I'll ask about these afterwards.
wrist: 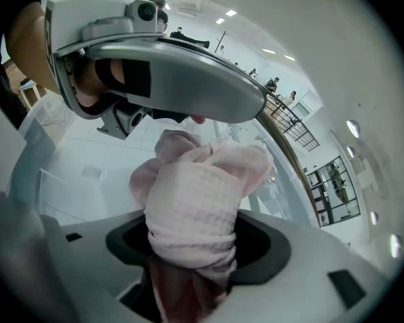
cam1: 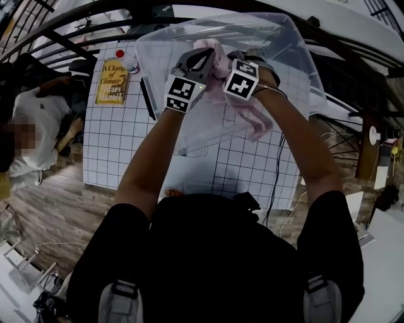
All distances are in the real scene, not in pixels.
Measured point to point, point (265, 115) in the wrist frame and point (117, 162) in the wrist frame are 653 millimetres apart.
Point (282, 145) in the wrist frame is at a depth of 312 millimetres.
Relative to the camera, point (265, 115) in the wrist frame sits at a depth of 410 millimetres.
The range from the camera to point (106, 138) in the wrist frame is 329 millimetres.
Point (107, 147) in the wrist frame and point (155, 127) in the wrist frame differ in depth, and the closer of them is point (107, 147) in the wrist frame.
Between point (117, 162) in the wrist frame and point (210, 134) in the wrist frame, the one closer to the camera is point (117, 162) in the wrist frame.
